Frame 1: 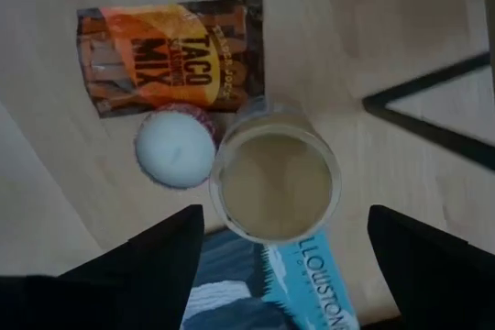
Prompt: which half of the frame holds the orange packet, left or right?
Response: Left

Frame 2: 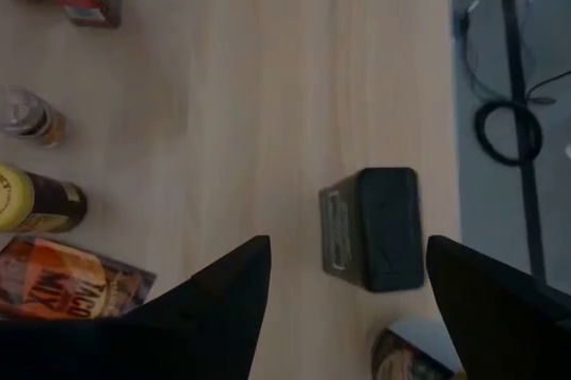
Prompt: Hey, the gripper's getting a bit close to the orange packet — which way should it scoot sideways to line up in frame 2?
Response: Left

